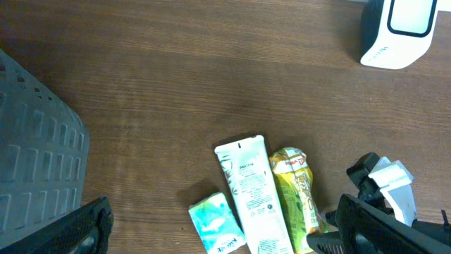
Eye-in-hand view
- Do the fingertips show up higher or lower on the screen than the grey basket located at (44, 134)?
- In the image, the fingertips appear lower than the grey basket located at (44, 134).
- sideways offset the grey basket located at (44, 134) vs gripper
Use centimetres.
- 17.2 centimetres left, roughly.
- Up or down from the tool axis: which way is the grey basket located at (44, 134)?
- For pointing at the grey basket located at (44, 134), the required vertical shift in the gripper's own frame is down.
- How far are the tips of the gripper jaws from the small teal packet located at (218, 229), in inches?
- The fingertips are 9.2 inches from the small teal packet located at (218, 229).
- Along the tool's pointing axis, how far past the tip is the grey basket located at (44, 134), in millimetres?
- 118 millimetres in the pointing direction.
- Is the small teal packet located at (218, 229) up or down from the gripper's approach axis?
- For pointing at the small teal packet located at (218, 229), the required vertical shift in gripper coordinates is down.
